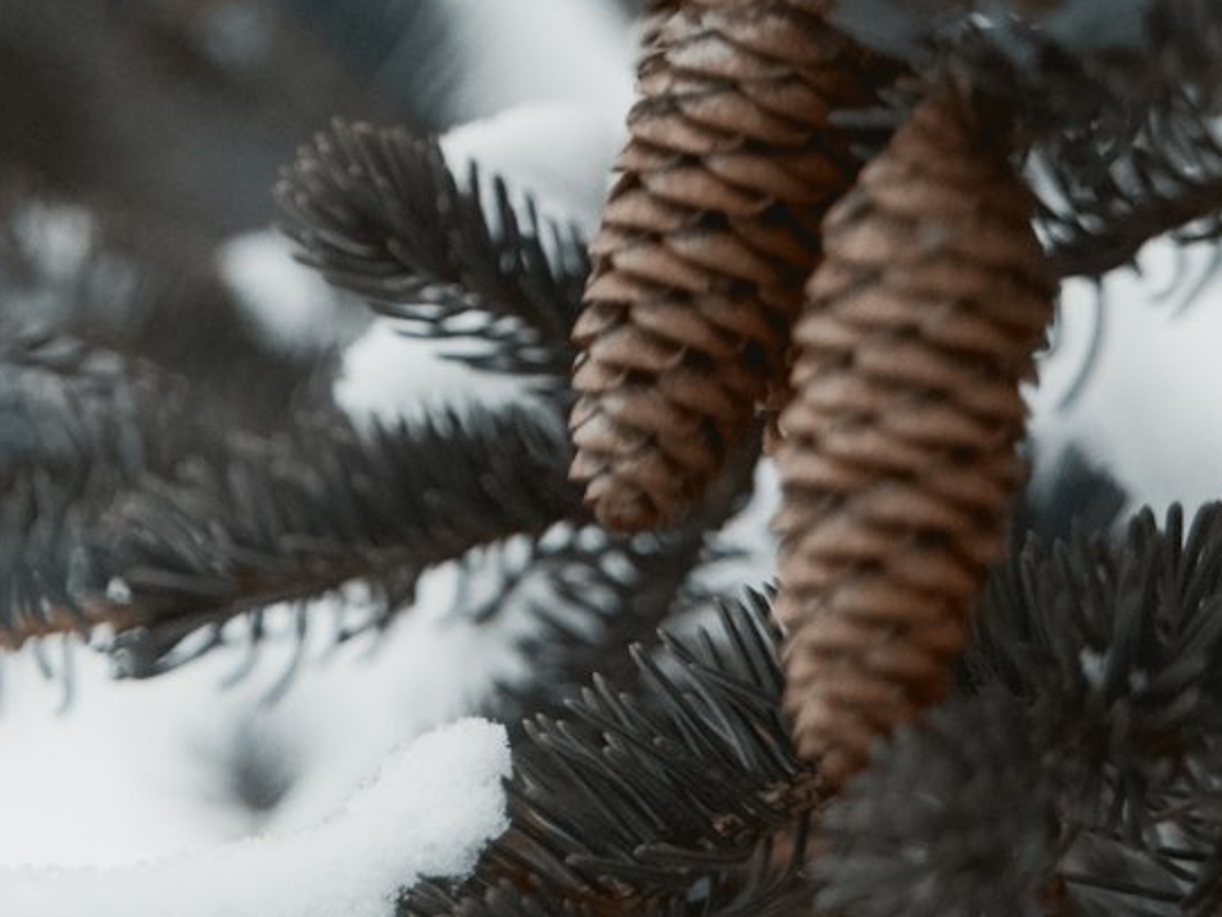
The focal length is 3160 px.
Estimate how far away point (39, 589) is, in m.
0.495
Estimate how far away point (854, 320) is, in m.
0.335
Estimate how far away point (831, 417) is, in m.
0.333
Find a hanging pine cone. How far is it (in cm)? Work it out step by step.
Pixel: (906, 429)
Edge pixels: (833, 784), (960, 91)
Size in the image = √((960 − 833)² + (784 − 91)²) = 705 px
True size ≈ 7.4 cm
Depth = focal length × true size / size in the image = 3160 × 7.4 / 705 = 33.2 cm
